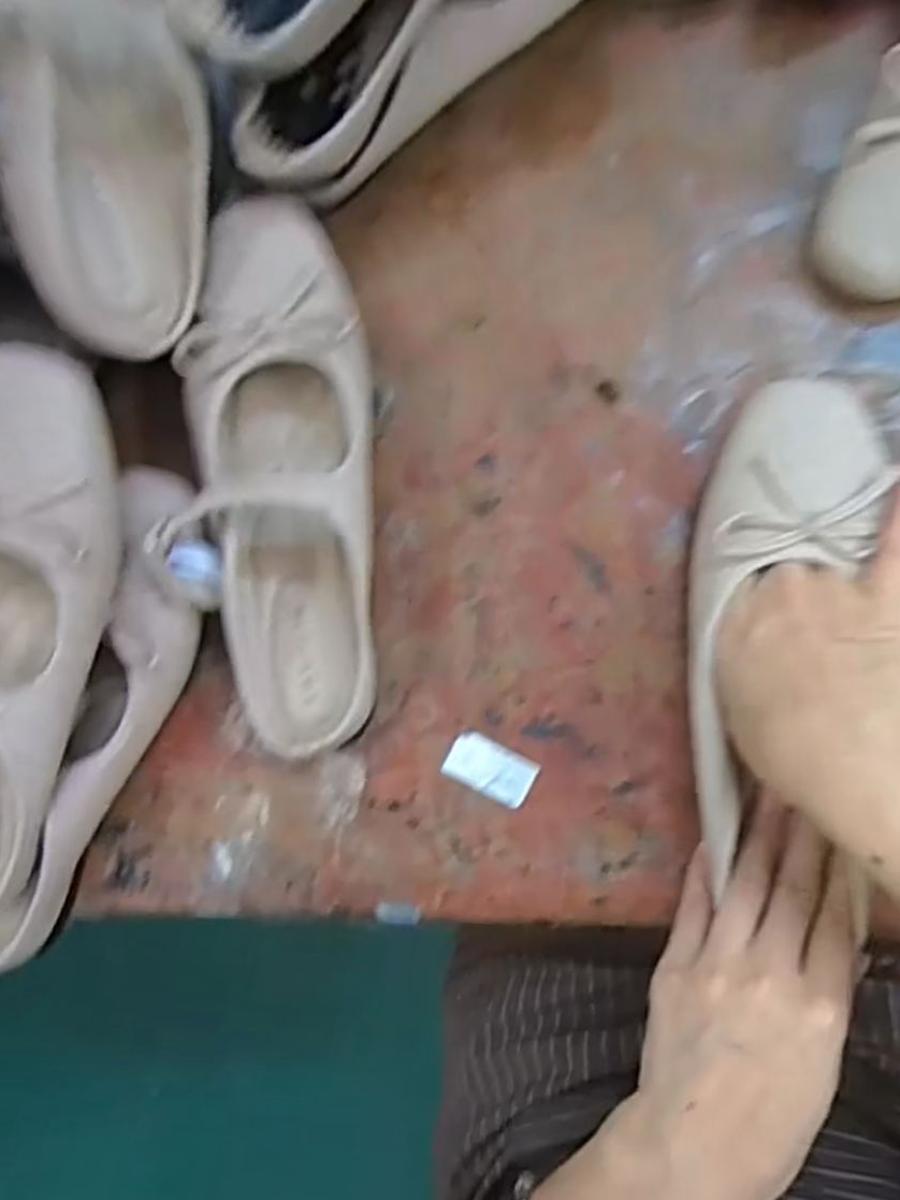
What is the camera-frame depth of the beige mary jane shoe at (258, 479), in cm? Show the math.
Edges: (262, 198), (269, 753)
True size across the line of sight: about 24.8 cm
Size in the image = sqrt((269 - 262)^2 + (753 - 198)^2) = 555 px
Focal length: about 850 px
Depth = focal length * true size / size in the image = 850 * 24.8 / 555 = 38.0 cm
